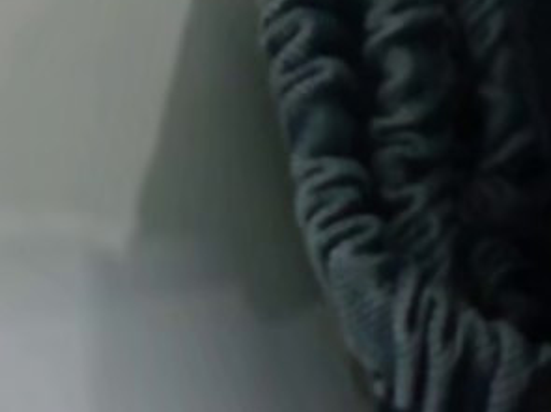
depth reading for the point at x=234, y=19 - 16.4 cm.
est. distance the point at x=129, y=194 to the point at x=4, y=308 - 2.4 cm.
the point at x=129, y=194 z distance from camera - 15.5 cm.
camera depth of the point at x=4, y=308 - 14.3 cm.
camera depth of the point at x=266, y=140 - 16.9 cm.
